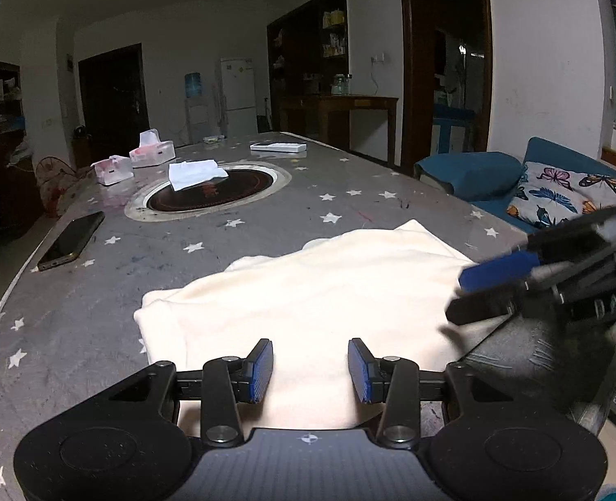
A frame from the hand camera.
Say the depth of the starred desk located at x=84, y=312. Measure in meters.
0.232 m
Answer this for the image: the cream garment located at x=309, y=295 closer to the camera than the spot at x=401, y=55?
yes
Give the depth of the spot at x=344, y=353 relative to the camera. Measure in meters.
0.167 m
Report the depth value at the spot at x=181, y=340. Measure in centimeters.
16.8 cm
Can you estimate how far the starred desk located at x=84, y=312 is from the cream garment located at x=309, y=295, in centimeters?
22.0 cm
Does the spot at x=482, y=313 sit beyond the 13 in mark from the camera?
no
